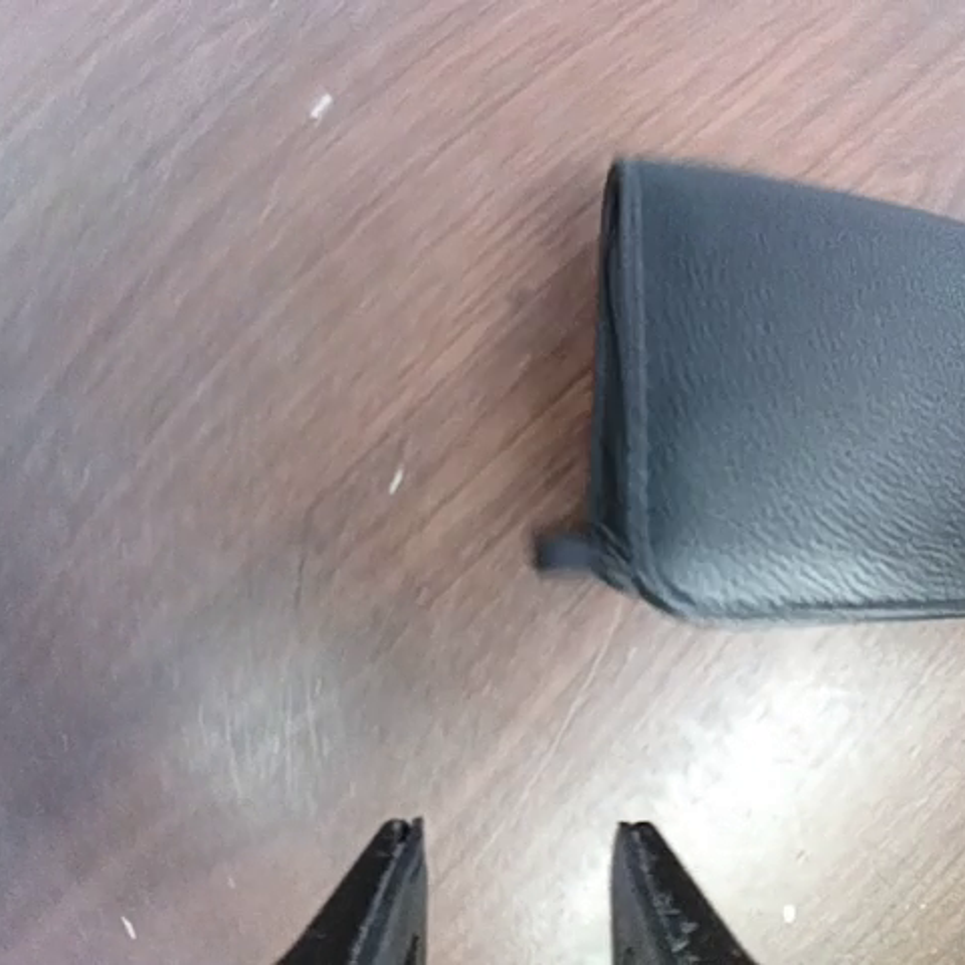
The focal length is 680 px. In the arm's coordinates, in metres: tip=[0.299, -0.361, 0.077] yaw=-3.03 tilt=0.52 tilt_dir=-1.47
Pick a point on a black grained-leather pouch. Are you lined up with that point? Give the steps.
Black grained-leather pouch: pixel (867, 403)
Where the gripper would land: (516, 743)
Error right in the image ≈ 0.077 m
Error up in the image ≈ 0.079 m
Image right, in the arm's axes = (cos(yaw), sin(yaw)) = (cos(-3.03), sin(-3.03)) = (-0.994, -0.111)
Image up, in the arm's axes = (-sin(yaw), cos(yaw)) = (0.111, -0.994)
Move = error right * image right + error up * image up = 0.077 * (-0.994, -0.111) + 0.079 * (0.111, -0.994) = (-0.068, -0.087) m
New position = tip + move = (0.299, -0.361) + (-0.068, -0.087) = (0.231, -0.448) m
Length of the move = sqrt((-0.068)^2 + (-0.087)^2) = 0.110 m
Lined up (within 0.02 m)? 0.110 >= 0.02, so no
